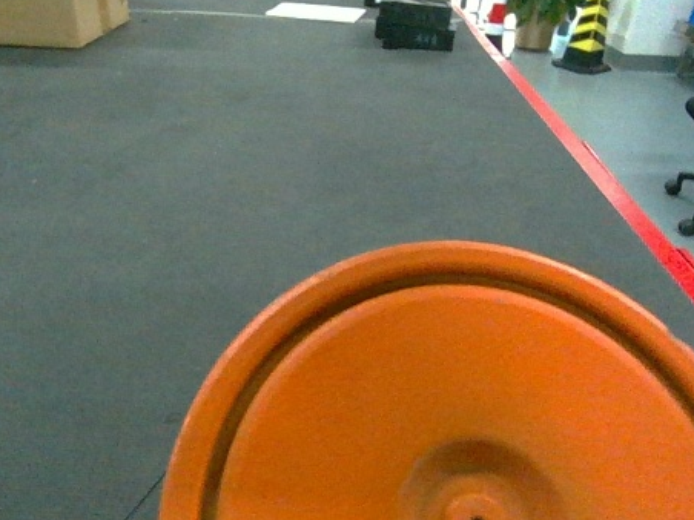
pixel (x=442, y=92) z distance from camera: 99.2 cm
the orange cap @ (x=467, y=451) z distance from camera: 9.1 cm
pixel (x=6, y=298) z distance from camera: 47.2 cm
